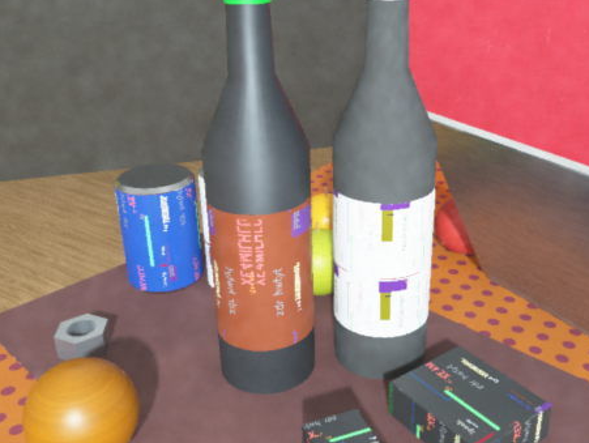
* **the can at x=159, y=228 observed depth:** 61.9 cm
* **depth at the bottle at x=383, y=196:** 45.6 cm
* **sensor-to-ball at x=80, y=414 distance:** 41.5 cm
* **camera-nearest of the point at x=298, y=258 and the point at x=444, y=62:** The point at x=298, y=258
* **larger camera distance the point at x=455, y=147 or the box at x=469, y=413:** The point at x=455, y=147
